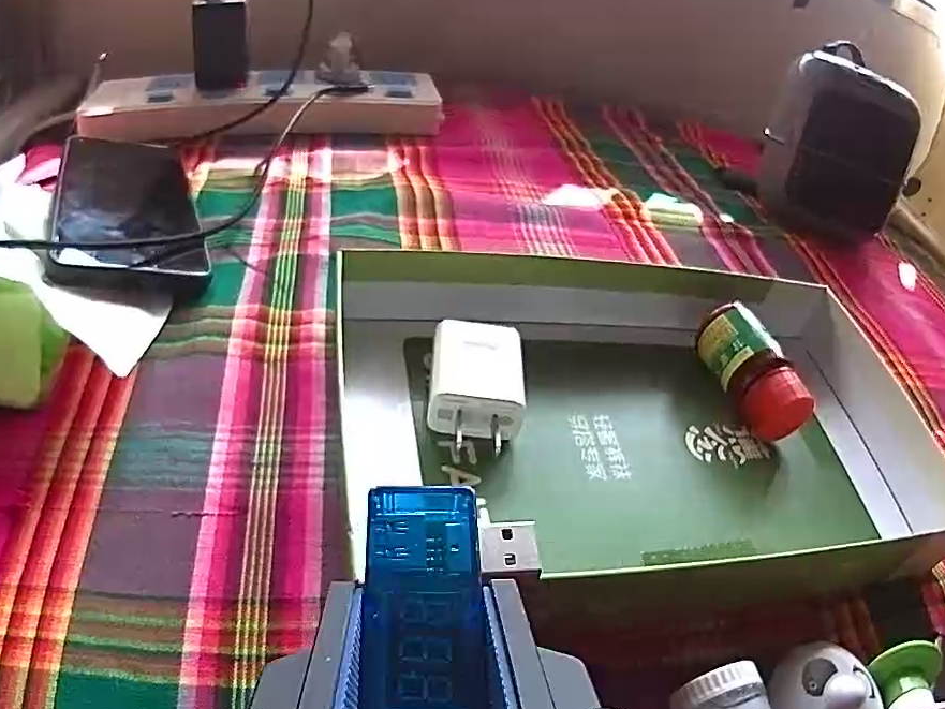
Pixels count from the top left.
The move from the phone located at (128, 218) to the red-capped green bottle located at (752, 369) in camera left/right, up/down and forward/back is 0.27 m to the right, 0.08 m down and 0.04 m back.
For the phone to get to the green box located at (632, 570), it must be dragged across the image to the right.
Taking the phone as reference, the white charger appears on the right side in the photo.
